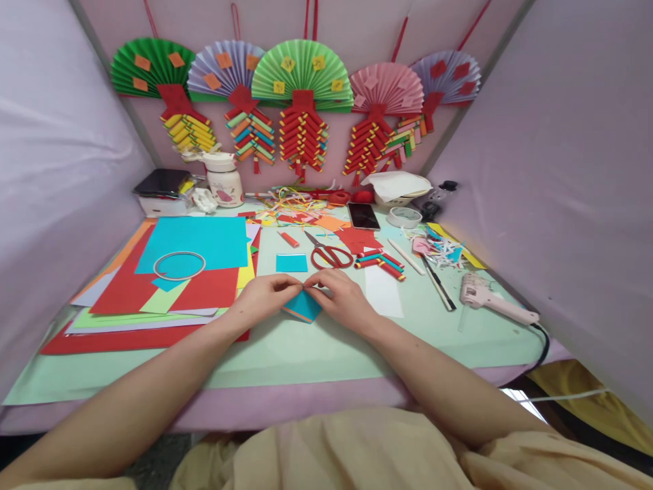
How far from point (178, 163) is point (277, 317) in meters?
0.581

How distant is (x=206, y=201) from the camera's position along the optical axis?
54.0 cm

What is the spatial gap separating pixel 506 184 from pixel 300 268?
475 millimetres

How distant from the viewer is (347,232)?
558 millimetres

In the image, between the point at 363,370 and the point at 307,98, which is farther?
the point at 307,98

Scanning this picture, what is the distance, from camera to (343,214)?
0.629m

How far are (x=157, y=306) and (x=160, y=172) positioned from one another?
482mm

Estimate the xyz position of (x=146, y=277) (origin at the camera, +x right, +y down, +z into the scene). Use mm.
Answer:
(-320, 76, 358)

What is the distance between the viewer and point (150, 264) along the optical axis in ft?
1.229

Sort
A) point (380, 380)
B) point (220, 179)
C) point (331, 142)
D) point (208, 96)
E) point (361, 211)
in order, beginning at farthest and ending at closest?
1. point (361, 211)
2. point (331, 142)
3. point (220, 179)
4. point (208, 96)
5. point (380, 380)

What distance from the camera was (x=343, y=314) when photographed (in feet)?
0.992

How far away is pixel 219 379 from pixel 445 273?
479 millimetres

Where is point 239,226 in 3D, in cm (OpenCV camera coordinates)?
(-20.9, -5.9, 50.6)

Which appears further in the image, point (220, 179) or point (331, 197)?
point (331, 197)

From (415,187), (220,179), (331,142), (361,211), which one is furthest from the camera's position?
(361,211)

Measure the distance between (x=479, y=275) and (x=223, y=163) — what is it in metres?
0.646

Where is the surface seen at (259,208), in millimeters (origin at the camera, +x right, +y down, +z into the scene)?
(-191, -137, 600)

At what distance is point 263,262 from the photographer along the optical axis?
0.436 meters

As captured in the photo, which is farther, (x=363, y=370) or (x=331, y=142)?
(x=331, y=142)

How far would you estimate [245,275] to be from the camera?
1.303ft

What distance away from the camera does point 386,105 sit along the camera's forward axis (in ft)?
1.645

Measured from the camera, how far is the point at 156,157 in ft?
1.674

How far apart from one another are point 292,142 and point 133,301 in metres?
0.534
